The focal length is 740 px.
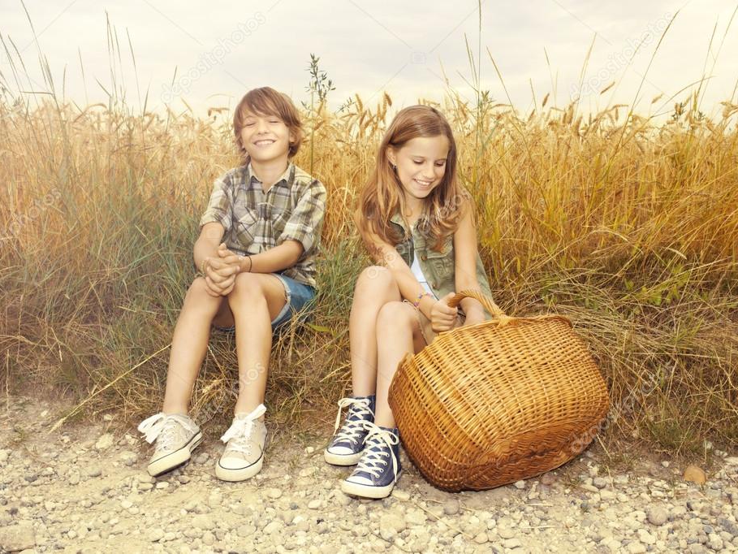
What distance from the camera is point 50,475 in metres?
2.56

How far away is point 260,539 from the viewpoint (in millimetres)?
2120

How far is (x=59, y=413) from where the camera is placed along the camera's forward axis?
2900 millimetres

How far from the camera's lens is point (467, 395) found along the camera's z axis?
2.16 metres

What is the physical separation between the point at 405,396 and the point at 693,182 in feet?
6.02

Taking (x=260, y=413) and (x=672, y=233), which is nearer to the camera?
(x=260, y=413)

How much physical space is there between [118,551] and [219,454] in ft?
1.87

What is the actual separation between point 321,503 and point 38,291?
1588 millimetres

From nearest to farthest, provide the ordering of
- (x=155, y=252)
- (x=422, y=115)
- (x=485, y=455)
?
(x=485, y=455) < (x=422, y=115) < (x=155, y=252)

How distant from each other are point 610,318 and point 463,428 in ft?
3.36

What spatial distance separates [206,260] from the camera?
8.35 ft

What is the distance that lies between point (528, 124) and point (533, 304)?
1.10m

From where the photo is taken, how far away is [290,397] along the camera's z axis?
9.11 feet

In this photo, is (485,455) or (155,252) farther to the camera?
(155,252)

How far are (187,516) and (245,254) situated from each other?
3.49 feet

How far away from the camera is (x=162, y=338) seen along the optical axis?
2934mm

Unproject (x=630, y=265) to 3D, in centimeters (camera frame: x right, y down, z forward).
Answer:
(111, -5, 314)

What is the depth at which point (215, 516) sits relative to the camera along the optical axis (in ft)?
7.37

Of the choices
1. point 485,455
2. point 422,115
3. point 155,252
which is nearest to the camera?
point 485,455

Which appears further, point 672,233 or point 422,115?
point 672,233

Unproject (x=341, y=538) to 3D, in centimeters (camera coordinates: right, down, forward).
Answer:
(-8, 75, 213)

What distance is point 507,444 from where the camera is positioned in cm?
218

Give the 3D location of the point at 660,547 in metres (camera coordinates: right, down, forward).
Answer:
(0.84, 0.78, 2.12)
